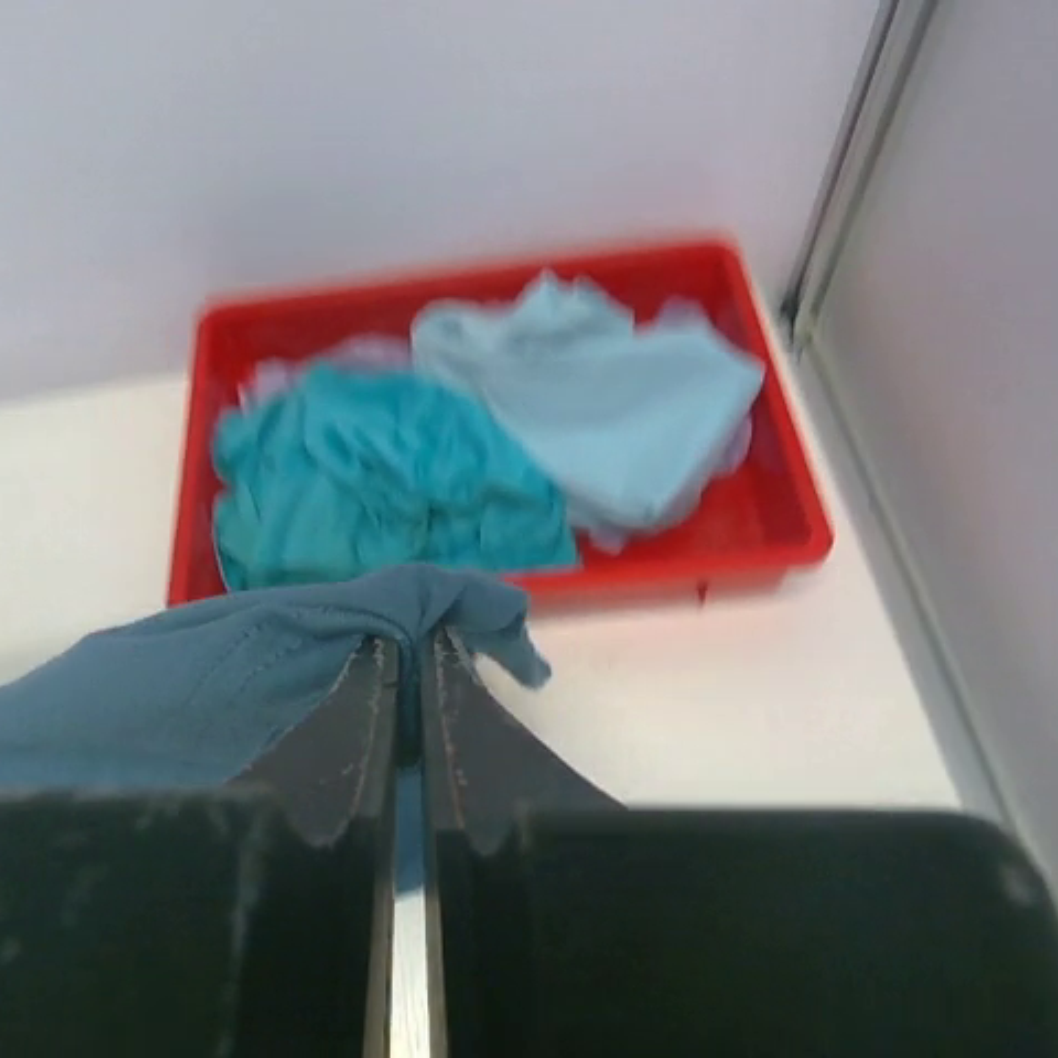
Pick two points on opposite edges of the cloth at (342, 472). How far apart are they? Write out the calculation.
Actual size ≈ 23.1 cm
Opposite edges: (224, 481), (529, 459)
Apparent size = √((529 - 224)² + (481 - 459)²) = 306 px
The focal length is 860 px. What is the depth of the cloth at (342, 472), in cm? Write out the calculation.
Distance from the camera = focal length · actual size / apparent size = 860 · 23.1 / 306 = 64.9 cm
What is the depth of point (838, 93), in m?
0.60
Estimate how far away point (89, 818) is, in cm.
3.4
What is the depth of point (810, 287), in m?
0.72
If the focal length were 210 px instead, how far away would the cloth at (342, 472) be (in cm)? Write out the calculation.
Distance from the camera = focal length · actual size / apparent size = 210 · 23.1 / 306 = 15.9 cm
